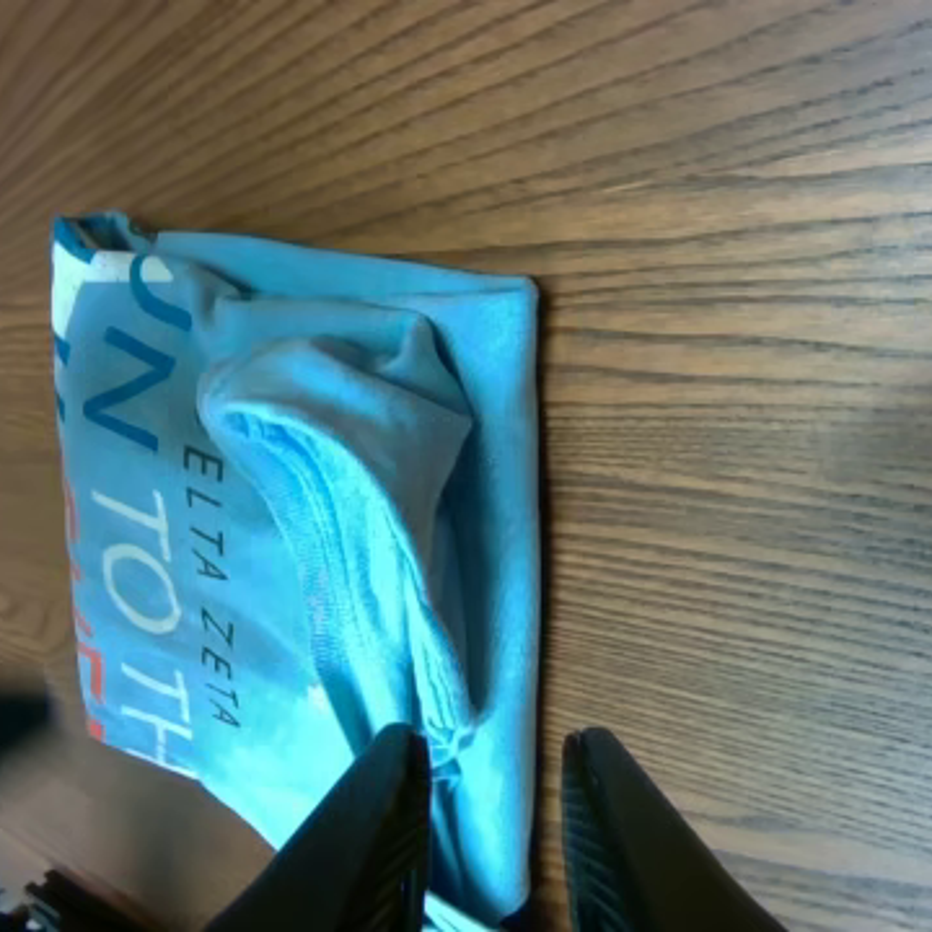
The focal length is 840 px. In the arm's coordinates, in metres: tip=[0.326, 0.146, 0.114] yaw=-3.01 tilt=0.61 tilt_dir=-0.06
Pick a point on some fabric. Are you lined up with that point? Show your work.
Fabric: pixel (301, 423)
Spot straight below the gripper: (799, 475)
Gap right in the picture ≈ -0.108 m
Gap up in the picture ≈ 0.006 m
Picture right, in the arm's axes = (cos(yaw), sin(yaw)) = (cos(-3.01), sin(-3.01)) = (-0.991, -0.131)
Picture up, in the arm's axes = (-sin(yaw), cos(yaw)) = (0.131, -0.991)
Move = gap right · picture right + gap up · picture up = -0.108 · (-0.991, -0.131) + 0.006 · (0.131, -0.991) = (0.108, 0.008) m
Target = tip + move = (0.326, 0.146) + (0.108, 0.008) = (0.434, 0.154) m
Distance to move = √(0.108² + 0.008²) = 0.108 m
Lined up (within 0.02 m)? 0.108 ≥ 0.02, so no
